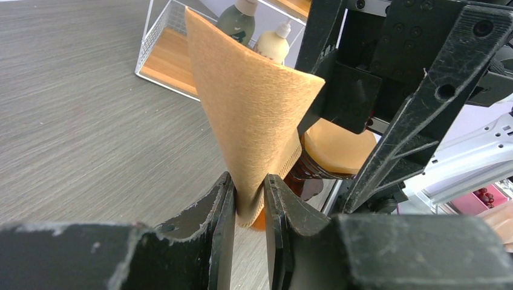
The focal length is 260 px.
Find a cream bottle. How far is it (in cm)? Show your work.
Pixel: (271, 48)
Edge pixels: (265, 31), (288, 44)
Size in pixels = sqrt((288 - 265)^2 + (44 - 31)^2) = 26 px
Physical size: about 6.0 cm
Depth = focal length * physical size / size in pixels = 260 * 6.0 / 26 = 60.0 cm
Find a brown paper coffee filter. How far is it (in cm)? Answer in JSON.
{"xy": [257, 95], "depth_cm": 9.4}
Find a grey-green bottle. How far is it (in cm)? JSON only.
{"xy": [236, 22], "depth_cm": 56.5}
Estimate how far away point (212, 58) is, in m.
0.097
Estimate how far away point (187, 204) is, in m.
0.421
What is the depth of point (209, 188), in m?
0.456
